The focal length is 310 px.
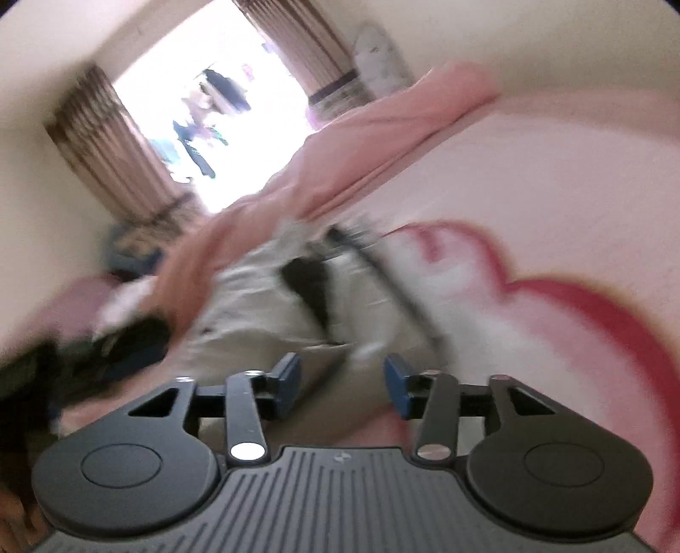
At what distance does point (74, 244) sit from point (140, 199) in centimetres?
70.8

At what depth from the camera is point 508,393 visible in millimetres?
75

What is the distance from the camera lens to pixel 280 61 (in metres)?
1.943

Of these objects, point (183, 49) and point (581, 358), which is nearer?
point (581, 358)

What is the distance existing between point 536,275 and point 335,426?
7.22 inches

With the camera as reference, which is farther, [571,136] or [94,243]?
[94,243]

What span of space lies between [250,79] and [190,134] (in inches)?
31.03

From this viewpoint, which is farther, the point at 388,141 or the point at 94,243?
the point at 94,243

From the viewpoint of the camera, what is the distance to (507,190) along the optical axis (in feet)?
1.020

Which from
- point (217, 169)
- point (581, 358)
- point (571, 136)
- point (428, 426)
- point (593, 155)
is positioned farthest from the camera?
point (217, 169)

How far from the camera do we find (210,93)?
2388mm

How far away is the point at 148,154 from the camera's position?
1970 millimetres

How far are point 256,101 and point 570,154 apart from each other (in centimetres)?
303.5

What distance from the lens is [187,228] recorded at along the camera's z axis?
2164 millimetres

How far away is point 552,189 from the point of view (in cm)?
26.0

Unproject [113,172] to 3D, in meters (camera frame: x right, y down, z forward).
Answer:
(-1.850, -0.879, 1.958)

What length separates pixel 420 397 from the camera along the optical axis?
0.290 ft

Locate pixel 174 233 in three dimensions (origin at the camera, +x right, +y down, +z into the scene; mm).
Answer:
(-1275, -368, 2153)

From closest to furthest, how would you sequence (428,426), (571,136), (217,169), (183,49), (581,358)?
(428,426)
(581,358)
(571,136)
(183,49)
(217,169)

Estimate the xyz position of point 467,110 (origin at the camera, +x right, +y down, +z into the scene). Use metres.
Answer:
(0.311, -0.426, 0.664)

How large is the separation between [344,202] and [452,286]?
1.475 feet

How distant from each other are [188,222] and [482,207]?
7.514 ft

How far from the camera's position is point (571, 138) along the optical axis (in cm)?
29.3
